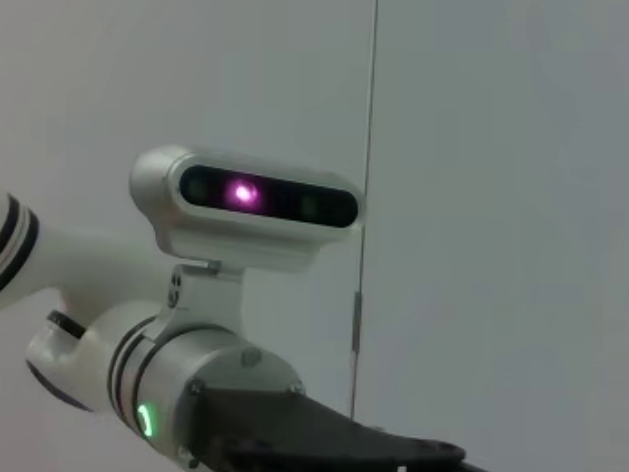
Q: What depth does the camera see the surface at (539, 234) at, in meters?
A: The surface at (539, 234) sits about 0.764 meters away.
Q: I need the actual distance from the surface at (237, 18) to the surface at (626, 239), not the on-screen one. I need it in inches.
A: Approximately 12.2 inches.
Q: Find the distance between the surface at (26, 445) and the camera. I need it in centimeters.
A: Around 76.8 centimeters.
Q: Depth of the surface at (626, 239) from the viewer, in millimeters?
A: Estimated at 767 millimeters.
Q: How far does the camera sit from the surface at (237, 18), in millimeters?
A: The camera is 739 millimeters from the surface at (237, 18).
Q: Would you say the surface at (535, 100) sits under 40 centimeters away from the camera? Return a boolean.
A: false
